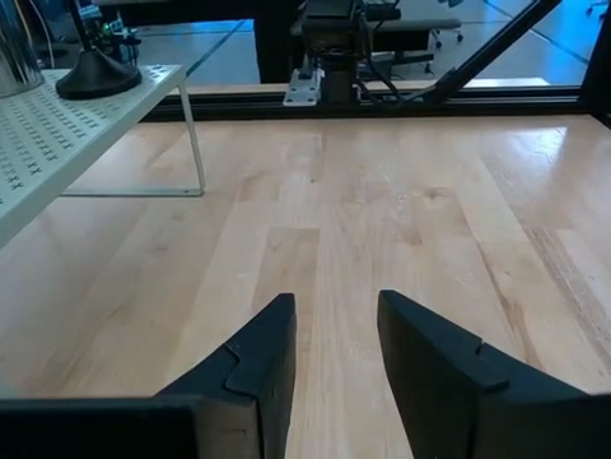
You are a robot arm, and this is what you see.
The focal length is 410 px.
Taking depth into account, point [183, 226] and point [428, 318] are three hundred fifty-seven millimetres apart.
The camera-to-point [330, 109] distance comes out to six hundred fifteen millimetres.
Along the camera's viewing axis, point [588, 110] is five hundred eighty-nine millimetres out.
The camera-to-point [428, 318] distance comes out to eighty-seven millimetres.
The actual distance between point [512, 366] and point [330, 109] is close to five hundred eighty-five millimetres.
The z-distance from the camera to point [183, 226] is four hundred eleven millimetres.
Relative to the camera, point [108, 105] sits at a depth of three hundred two millimetres.
